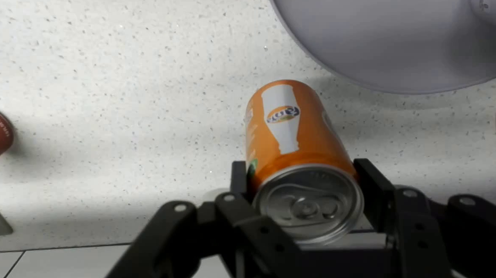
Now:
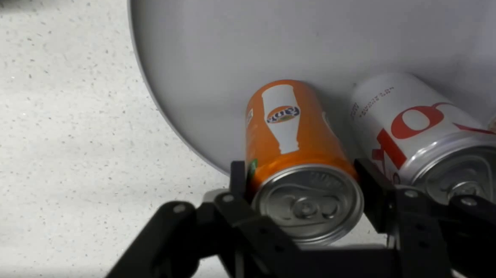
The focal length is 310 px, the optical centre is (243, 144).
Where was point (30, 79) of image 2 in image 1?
out of view
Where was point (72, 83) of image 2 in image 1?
out of view
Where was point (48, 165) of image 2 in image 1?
[142, 83]
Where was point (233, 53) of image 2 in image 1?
out of view
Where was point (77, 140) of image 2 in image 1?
[173, 52]
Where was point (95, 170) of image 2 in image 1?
[189, 85]
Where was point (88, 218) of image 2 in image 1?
[179, 140]
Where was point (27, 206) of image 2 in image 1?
[119, 131]
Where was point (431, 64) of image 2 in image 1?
out of view
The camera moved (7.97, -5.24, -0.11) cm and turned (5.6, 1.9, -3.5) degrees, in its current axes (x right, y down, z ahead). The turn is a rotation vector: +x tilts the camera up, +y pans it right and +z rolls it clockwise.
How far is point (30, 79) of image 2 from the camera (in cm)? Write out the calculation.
Match in image 1: out of view, so can't triangulate
Estimated depth ≈ 24.4 cm
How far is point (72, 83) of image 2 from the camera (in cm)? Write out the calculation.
Match in image 1: out of view, so can't triangulate
Estimated depth ≈ 24.3 cm
